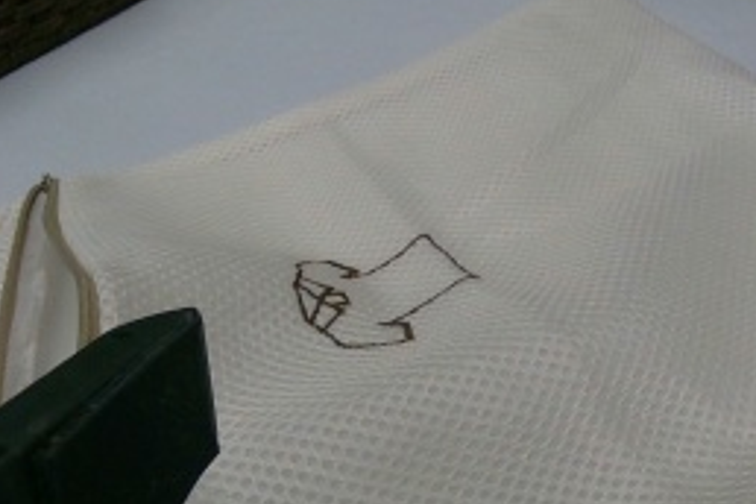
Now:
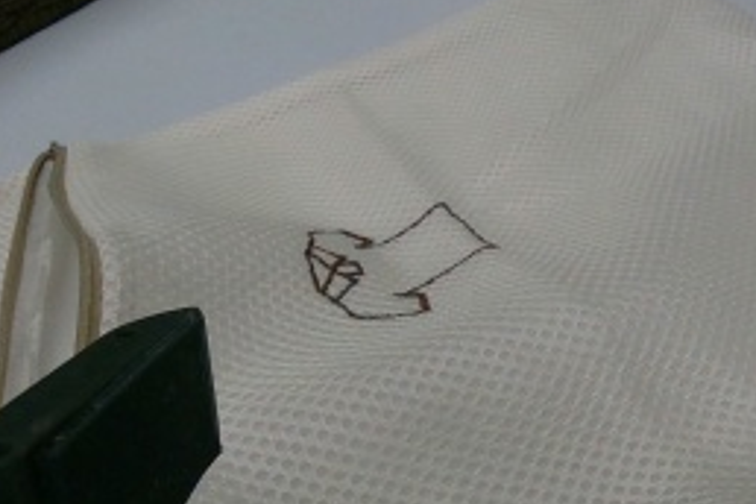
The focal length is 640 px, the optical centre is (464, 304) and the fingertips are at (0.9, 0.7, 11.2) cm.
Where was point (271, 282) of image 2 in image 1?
[260, 313]
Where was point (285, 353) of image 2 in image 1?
[275, 381]
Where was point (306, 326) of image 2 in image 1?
[294, 356]
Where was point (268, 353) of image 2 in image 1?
[258, 382]
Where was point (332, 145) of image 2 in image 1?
[319, 177]
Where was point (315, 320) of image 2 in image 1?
[303, 350]
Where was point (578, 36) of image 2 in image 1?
[555, 72]
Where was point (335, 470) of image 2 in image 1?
[323, 494]
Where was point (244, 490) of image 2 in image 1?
out of view
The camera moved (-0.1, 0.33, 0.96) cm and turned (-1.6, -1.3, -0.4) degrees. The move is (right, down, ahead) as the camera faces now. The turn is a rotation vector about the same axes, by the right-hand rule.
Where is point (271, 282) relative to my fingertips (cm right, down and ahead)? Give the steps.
Same point in image 1: (260, 313)
Lens distortion: small
With the camera's turn undone = (260, 313) rotated by (1.6, 1.3, 0.4) degrees = (276, 294)
Disparity in y = 294 − 282 = 12 px
Pixels from centre = 294 − 304 = -10 px
Depth = (focal length × move down − pixels from centre × move ahead) / disparity = (640 × 0.33 − (-10) × 0.96) / 12 = (211.2 − (-9.6)) / 12 = 220.8 / 12 = 18.4 cm
Right of the camera = (x − centre x) × depth / focal length = (271 − 464) × 18.4 / 640 = -5.5 cm
Down from the camera = (y − centre y) × depth / focal length = (282 − 304) × 18.4 / 640 = -0.6 cm
Offset = (right, down, depth) − fingertips = (-5.5, -0.6, 18.4) − (0.9, 0.7, 11.2) = (-6.4, -1.3, 7.2) cm
Would closing now pinch that exact spot? no
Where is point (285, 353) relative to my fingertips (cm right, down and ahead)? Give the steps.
Same point in image 1: (275, 381)
Lens distortion: small
With the camera's turn undone = (275, 381) rotated by (1.6, 1.3, 0.4) degrees = (291, 361)
Disparity in y = 361 − 353 = 8 px, too small to triangulate
Depth ≈ 18.1 cm
Right of the camera = (x − centre x) × depth / focal length = (285 − 464) × 18.1 / 640 = -5.1 cm
Down from the camera = (y − centre y) × depth / focal length = (353 − 304) × 18.1 / 640 = 1.4 cm
Offset = (right, down, depth) − fingertips = (-5.1, 1.4, 18.1) − (0.9, 0.7, 11.2) = (-6.0, 0.7, 6.9) cm
Would closing now pinch that exact spot? no
